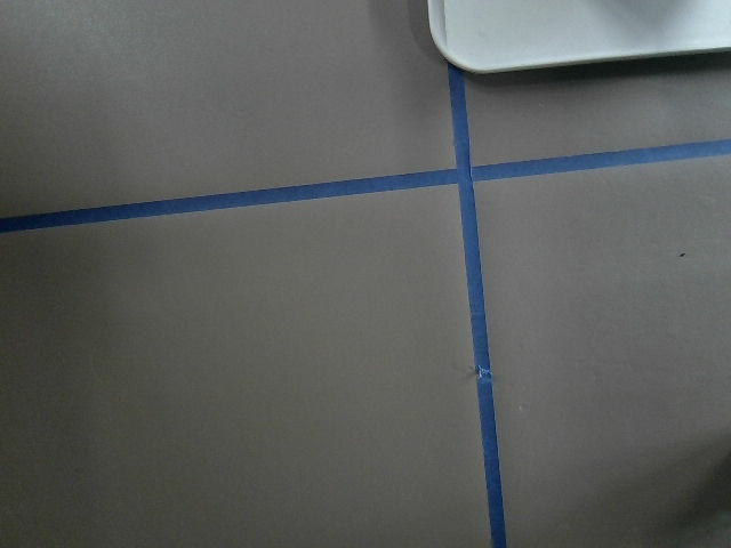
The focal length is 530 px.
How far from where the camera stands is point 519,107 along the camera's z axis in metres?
0.348

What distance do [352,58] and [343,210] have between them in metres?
0.100

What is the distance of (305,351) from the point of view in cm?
36.4

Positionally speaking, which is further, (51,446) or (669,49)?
(51,446)

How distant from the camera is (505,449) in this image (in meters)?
0.361

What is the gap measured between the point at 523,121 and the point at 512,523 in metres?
0.272

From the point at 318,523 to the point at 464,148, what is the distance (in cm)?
27.5

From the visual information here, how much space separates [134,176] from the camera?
1.188ft

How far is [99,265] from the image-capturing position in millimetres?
367

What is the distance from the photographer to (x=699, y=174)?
34.5cm

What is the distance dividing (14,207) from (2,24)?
125 mm

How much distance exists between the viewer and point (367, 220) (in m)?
0.357

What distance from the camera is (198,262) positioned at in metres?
0.364

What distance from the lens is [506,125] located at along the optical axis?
349 mm

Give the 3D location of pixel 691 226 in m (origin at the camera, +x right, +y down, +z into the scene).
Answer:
(0.213, -0.033, 0.347)

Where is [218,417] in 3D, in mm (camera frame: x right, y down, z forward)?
(-102, 97, 369)

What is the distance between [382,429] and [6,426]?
268mm

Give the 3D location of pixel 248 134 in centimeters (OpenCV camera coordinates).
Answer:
(-7.9, -9.6, 35.7)

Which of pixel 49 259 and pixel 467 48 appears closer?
pixel 467 48

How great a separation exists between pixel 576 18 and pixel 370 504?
0.350 metres

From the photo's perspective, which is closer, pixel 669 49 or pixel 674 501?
pixel 669 49
